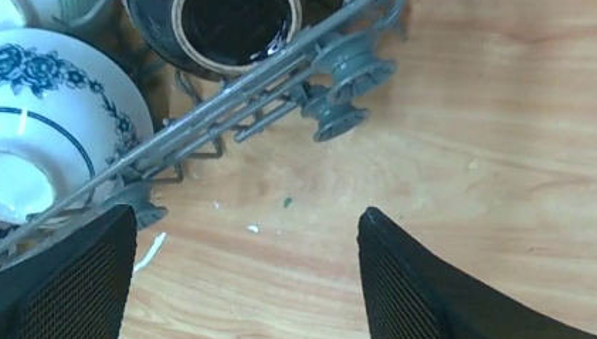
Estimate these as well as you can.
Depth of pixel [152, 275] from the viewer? 36.3 cm.
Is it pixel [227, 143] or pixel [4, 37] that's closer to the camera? Pixel [4, 37].
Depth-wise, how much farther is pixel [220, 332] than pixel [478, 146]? 5.5 cm.
